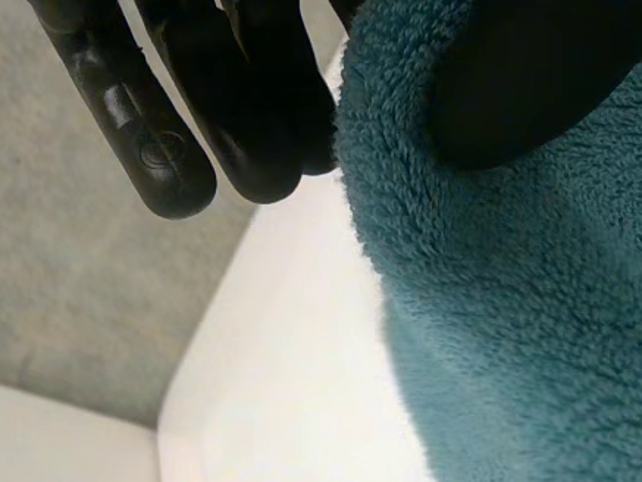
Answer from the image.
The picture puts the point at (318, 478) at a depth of thirteen inches.
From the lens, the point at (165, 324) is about twenty-three inches away.
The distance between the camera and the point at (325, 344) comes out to fifteen inches.
